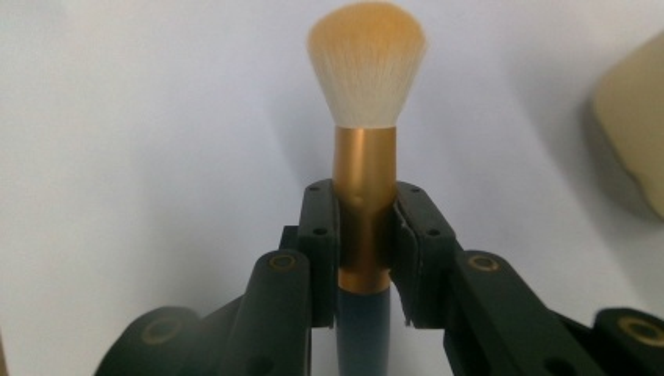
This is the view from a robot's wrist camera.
[request] Let me know whether the surface at [93, 68] is farther from the camera than 40 cm.
[reply] nope
[request] Quick sanity check: the surface at [104, 340] more than 30 cm out from the camera?
[reply] nope
[request] What is the depth value of the surface at [304, 38], in centimeters?
[reply] 17.9
